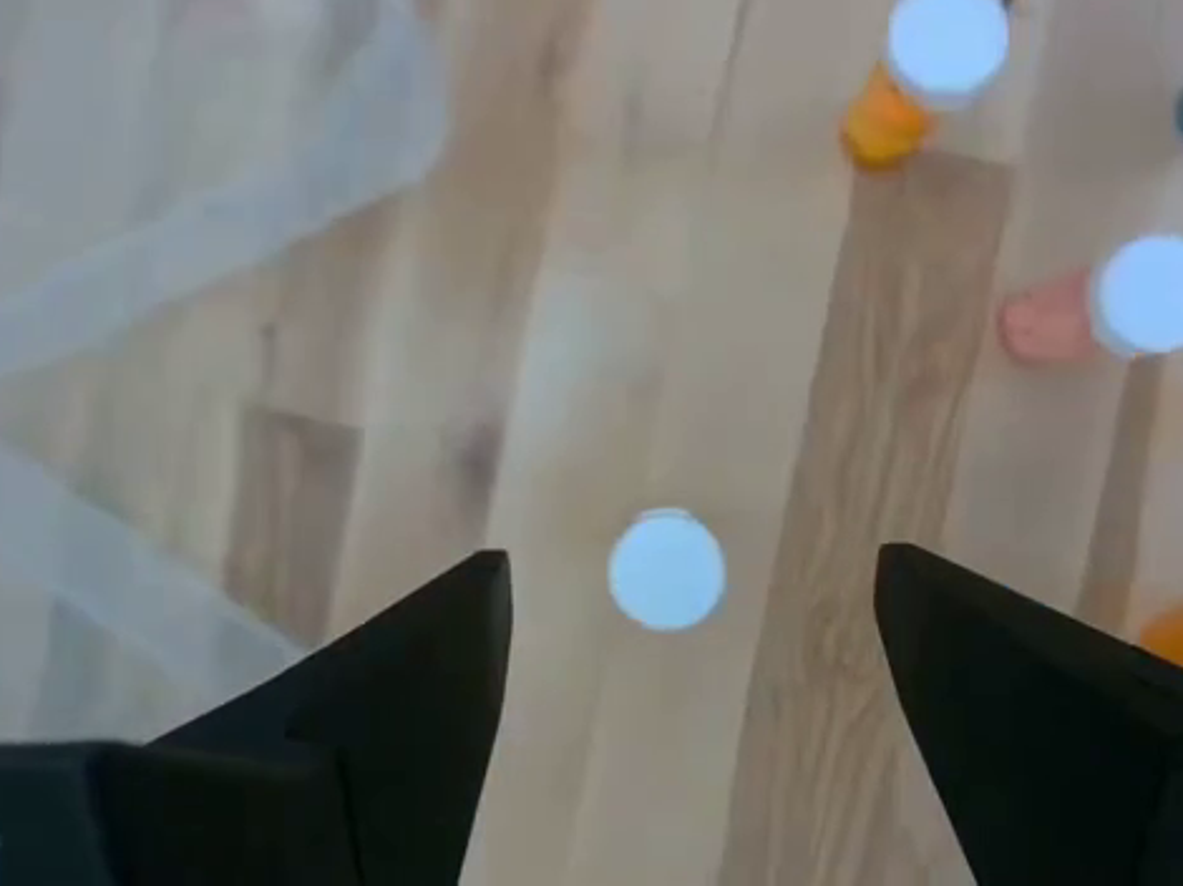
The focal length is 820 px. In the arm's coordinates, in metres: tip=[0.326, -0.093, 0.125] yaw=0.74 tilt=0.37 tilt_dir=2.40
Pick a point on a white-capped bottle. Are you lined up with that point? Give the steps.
White-capped bottle: pixel (668, 567)
Spot straight below the gripper: (673, 534)
Gap right in the image ~ -0.002 m
Gap up in the image ~ -0.008 m
Image right, in the arm's axes = (cos(yaw), sin(yaw)) = (cos(0.74), sin(0.74)) = (0.738, 0.674)
Image up, in the arm's axes = (-sin(yaw), cos(yaw)) = (-0.674, 0.738)
Move = gap right * image right + gap up * image up = -0.002 * (0.738, 0.674) + (-0.008) * (-0.674, 0.738) = (0.004, -0.007) m
Goal = tip + move = (0.326, -0.093) + (0.004, -0.007) = (0.330, -0.100) m
Distance to move = sqrt(0.004**2 + (-0.007)**2) = 0.008 m
Lined up (within 0.02 m)? 0.008 < 0.02, so yes
